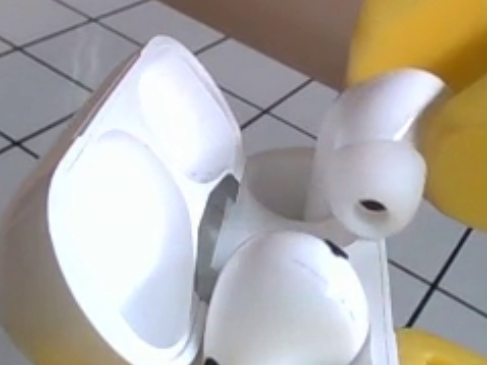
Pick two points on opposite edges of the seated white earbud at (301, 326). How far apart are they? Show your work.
True size ~ 1.5 cm
Opposite edges: (204, 326), (367, 326)
Size in the image = 367 - 204 = 163 px
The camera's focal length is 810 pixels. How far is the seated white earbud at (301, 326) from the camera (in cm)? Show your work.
Depth = focal length * true size / size in the image = 810 * 1.5 / 163 = 7.5 cm
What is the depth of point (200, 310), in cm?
8.0
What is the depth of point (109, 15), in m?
0.80
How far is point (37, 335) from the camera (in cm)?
6.8
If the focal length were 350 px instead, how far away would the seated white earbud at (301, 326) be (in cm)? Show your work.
Depth = focal length * true size / size in the image = 350 * 1.5 / 163 = 3.2 cm
